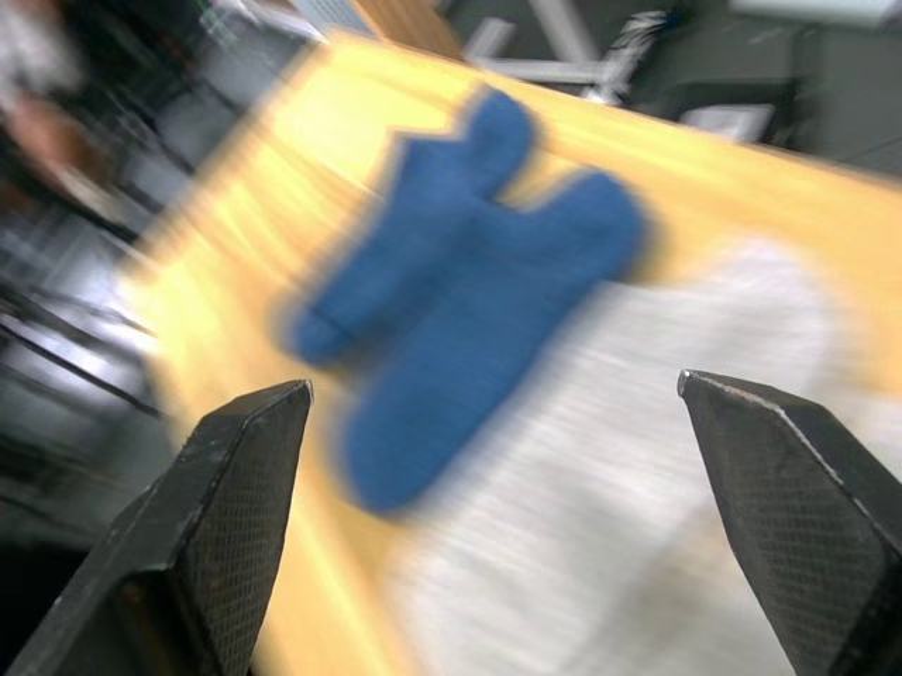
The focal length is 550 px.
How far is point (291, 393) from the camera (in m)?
0.095
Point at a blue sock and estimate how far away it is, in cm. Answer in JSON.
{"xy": [386, 280], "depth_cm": 30.1}
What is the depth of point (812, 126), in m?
0.891
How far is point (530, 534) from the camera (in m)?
0.195
